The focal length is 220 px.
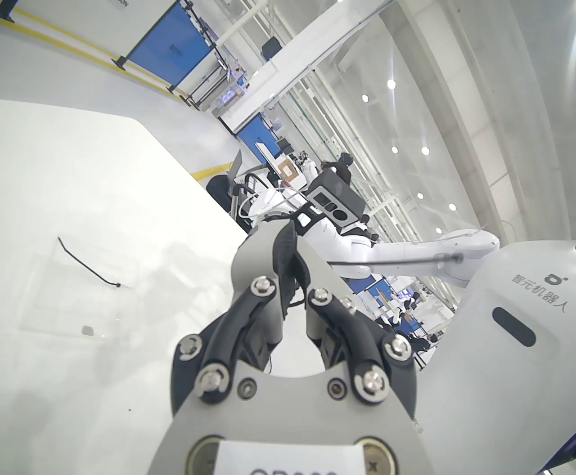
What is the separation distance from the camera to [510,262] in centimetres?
32.0

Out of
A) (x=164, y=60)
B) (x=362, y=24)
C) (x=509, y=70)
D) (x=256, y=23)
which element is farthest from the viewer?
(x=256, y=23)

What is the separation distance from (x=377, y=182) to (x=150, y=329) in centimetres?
617.6

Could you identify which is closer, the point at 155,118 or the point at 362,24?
the point at 155,118

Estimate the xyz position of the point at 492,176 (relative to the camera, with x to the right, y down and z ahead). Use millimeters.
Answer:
(3334, -1031, 3414)

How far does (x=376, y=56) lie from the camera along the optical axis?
3.86 meters

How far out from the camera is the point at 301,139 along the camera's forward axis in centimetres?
583.7

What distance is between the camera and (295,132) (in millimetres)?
5776

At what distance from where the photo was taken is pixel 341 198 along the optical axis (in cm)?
23.1

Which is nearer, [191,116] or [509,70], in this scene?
[509,70]

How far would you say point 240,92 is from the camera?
4.73 meters

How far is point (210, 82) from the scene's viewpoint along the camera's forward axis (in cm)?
423.5

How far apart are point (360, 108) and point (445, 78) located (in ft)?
7.69

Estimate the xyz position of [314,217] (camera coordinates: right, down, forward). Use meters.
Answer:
(0.030, -0.027, 0.302)

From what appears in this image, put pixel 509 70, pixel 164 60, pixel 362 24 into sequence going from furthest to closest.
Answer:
pixel 362 24
pixel 164 60
pixel 509 70

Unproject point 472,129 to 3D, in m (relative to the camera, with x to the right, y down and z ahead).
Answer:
(2.753, -1.672, 3.139)

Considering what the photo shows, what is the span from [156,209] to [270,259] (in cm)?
45.8

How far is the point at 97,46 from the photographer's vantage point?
6.474 ft

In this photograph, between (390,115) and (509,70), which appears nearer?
(509,70)

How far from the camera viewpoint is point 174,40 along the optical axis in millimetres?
2663

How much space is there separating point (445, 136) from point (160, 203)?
5.00 meters

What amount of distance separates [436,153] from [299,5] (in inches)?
158.62

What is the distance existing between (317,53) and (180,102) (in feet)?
8.78
